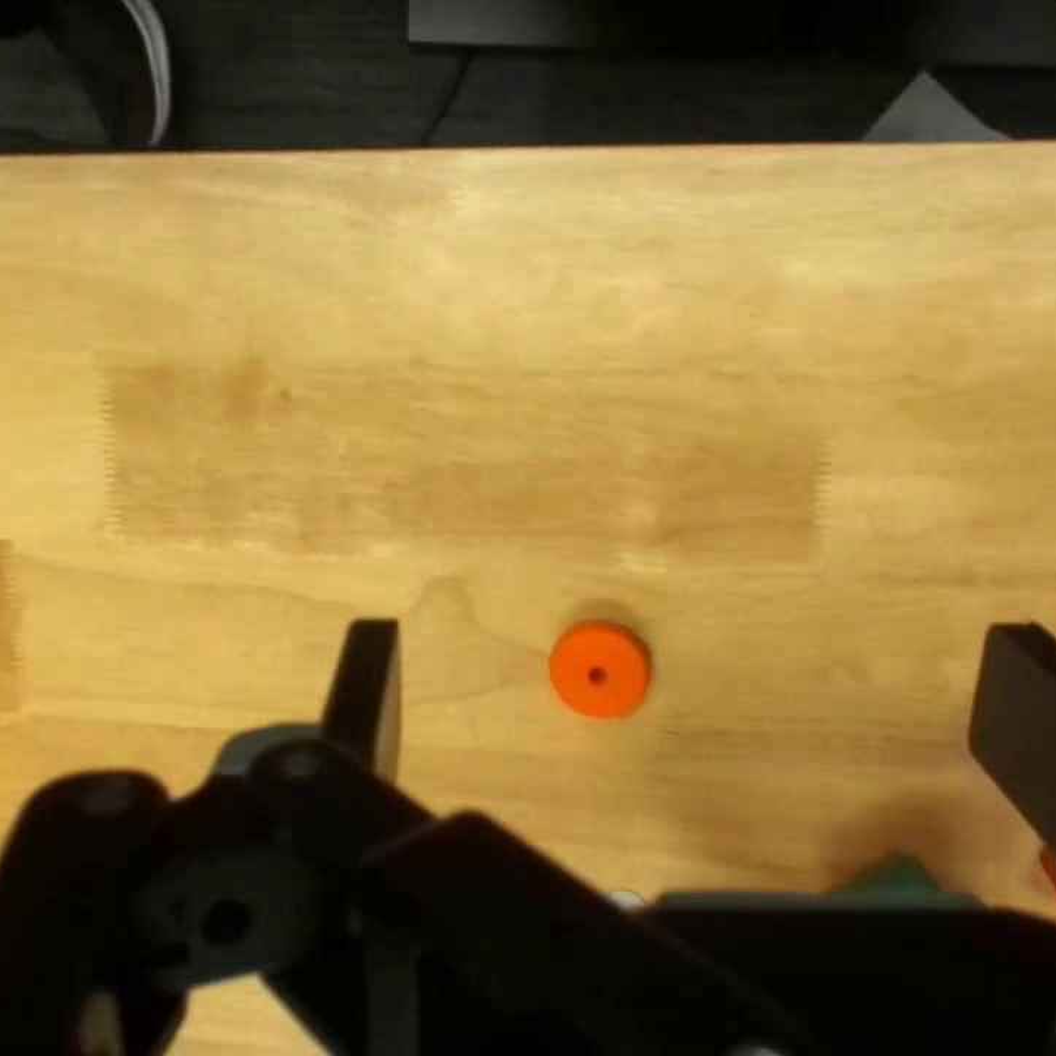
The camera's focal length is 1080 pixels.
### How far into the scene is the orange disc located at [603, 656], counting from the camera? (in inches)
about 16 inches

